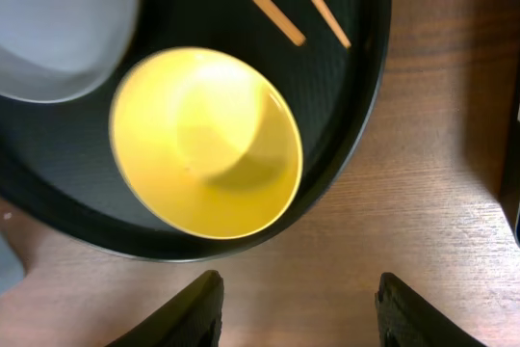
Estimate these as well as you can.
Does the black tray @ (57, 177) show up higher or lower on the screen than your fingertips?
In the picture, the black tray @ (57, 177) appears higher than the fingertips.
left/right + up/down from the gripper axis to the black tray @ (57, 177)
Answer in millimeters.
Go 214 mm left and 46 mm down.
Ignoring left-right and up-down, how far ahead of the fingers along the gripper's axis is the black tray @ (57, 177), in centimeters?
Approximately 17.5 cm.
